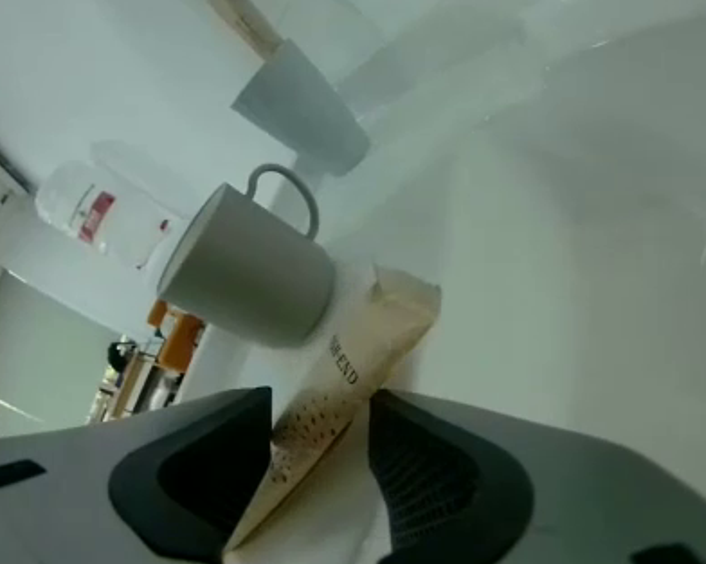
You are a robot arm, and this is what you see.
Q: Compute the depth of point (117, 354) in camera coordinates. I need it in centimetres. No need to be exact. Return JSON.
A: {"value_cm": 262}
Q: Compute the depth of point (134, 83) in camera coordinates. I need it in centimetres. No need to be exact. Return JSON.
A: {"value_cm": 34}
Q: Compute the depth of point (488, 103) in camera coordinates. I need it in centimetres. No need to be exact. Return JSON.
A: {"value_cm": 16}
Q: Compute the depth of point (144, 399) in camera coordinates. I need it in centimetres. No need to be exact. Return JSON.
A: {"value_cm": 273}
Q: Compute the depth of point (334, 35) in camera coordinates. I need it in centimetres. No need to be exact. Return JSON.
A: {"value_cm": 22}
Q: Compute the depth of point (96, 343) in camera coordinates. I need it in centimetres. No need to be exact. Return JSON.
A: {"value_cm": 265}
